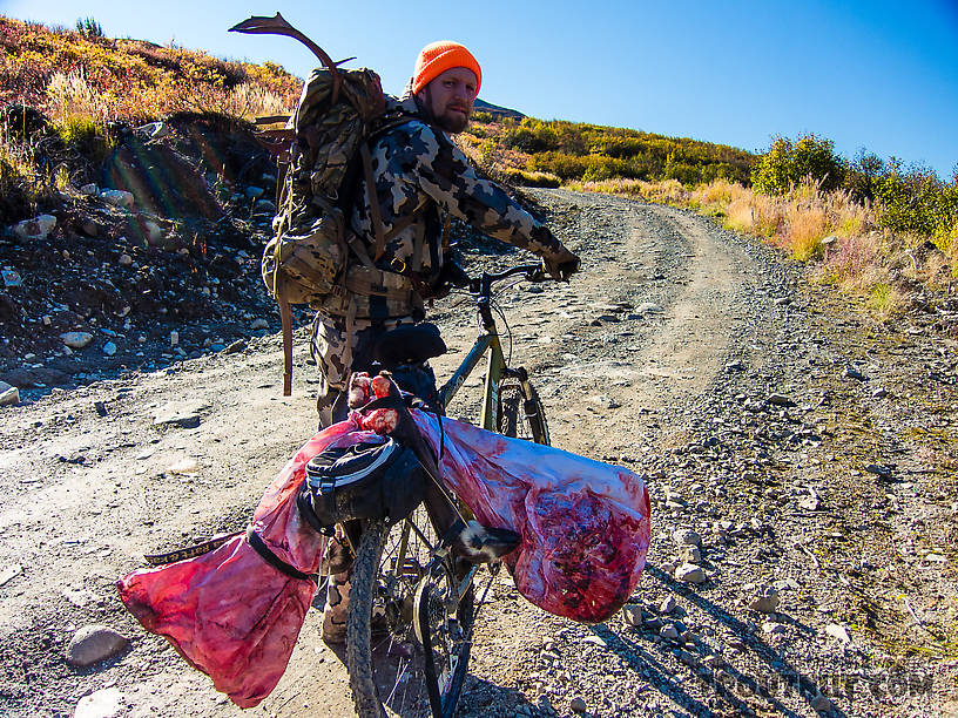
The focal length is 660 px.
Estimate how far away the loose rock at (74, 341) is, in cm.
618.0
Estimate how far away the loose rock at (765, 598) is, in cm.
309.4
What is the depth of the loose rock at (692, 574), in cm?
328.8
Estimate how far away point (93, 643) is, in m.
2.689
